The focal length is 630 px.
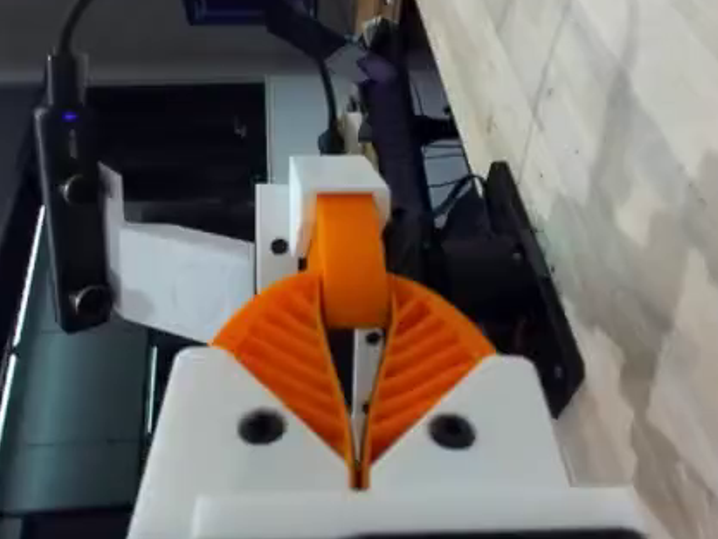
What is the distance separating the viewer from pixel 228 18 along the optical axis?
1724 mm

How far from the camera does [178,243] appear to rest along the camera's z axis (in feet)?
1.064

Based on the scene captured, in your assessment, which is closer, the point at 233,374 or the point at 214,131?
the point at 233,374

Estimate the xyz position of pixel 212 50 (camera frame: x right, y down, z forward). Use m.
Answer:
(-0.816, -1.220, 3.444)

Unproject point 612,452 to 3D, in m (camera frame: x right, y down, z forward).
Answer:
(0.146, 0.106, 0.373)

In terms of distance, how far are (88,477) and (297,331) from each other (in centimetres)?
302.8

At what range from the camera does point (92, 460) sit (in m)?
2.816

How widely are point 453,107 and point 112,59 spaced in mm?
3236

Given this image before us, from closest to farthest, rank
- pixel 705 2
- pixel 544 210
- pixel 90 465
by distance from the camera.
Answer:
1. pixel 705 2
2. pixel 544 210
3. pixel 90 465

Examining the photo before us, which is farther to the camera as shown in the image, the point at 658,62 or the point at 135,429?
the point at 135,429

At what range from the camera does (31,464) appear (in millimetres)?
2773

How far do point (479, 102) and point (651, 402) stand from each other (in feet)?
1.101

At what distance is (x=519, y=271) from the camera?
0.456 m

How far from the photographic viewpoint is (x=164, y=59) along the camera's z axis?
343.6 cm

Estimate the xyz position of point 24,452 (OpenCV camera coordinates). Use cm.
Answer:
(-149.5, 81.7, 278.9)

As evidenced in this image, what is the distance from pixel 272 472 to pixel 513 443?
0.138ft

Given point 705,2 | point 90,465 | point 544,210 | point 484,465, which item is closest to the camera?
point 484,465

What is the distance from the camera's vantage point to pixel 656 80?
0.312m

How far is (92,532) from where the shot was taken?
1.629 meters

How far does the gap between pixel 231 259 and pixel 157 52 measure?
3468mm

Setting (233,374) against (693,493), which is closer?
(233,374)

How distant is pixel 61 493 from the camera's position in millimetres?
2728

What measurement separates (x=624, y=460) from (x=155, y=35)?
3475mm
